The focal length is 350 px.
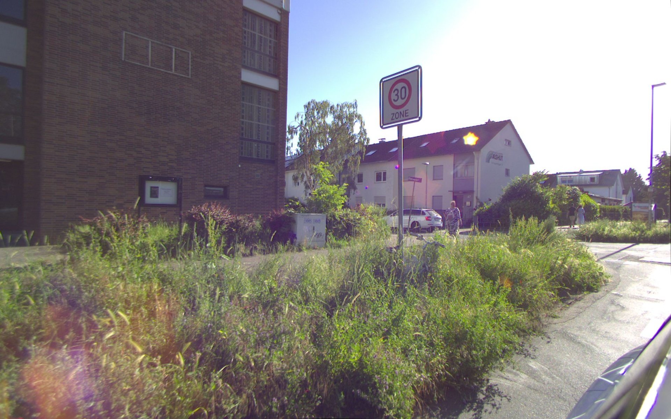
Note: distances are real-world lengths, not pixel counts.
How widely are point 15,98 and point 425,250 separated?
13.4 m

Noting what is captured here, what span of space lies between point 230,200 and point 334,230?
4564 millimetres

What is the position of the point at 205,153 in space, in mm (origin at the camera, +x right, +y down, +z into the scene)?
(-4645, -1867, 12862)

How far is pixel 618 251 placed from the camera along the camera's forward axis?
11.9m

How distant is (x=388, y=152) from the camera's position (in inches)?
1531

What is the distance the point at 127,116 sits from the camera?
11172 millimetres

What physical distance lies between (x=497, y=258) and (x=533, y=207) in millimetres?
20932

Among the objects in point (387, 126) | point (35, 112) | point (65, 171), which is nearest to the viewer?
point (387, 126)

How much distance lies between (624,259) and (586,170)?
81377 millimetres

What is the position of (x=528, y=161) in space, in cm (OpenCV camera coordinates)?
(1983, -421, 3475)

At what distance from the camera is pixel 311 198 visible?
11702 mm

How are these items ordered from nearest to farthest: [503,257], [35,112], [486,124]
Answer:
[503,257] < [35,112] < [486,124]

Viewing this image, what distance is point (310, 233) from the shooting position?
10.6 m

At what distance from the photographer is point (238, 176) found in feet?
45.1

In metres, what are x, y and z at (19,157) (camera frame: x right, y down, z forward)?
(-9.84, -1.44, 10.96)

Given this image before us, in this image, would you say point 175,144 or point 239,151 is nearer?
point 175,144

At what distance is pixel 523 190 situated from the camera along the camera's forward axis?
24361mm

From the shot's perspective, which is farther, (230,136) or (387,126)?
(230,136)

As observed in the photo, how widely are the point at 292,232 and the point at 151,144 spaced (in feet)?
18.9

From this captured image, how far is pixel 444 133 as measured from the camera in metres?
36.3

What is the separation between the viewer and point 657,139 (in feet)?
62.7

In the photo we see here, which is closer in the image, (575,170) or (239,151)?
(239,151)

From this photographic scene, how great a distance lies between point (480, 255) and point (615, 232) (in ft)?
51.7
